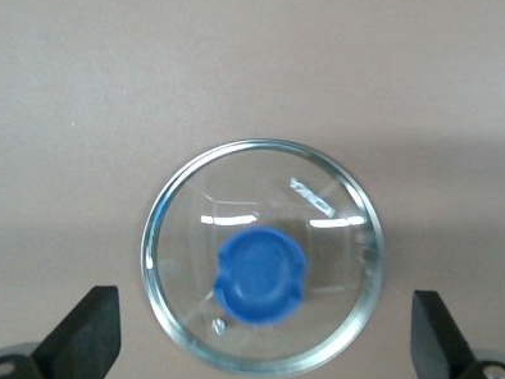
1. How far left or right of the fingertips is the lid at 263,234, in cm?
left 1.1cm
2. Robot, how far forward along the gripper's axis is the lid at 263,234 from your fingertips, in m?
approx. 0.144m
